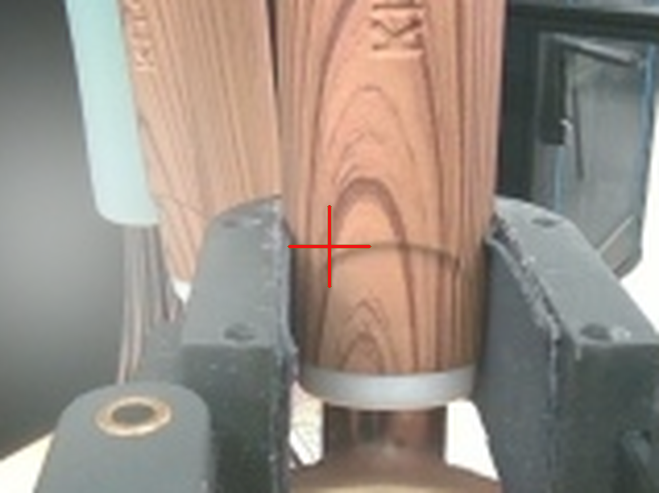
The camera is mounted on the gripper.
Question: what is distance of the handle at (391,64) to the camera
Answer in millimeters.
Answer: It's about 93 millimetres away.

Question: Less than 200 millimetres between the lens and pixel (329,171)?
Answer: Yep.

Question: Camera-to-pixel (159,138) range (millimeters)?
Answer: It's 140 millimetres away.

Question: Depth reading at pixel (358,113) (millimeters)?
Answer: 95 millimetres.

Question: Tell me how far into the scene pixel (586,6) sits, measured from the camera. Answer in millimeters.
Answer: Around 1152 millimetres.

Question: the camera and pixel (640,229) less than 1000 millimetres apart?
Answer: Nope.

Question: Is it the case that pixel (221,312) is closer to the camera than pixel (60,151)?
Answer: Yep.

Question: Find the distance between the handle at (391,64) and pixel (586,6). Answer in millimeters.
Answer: ~1143 millimetres

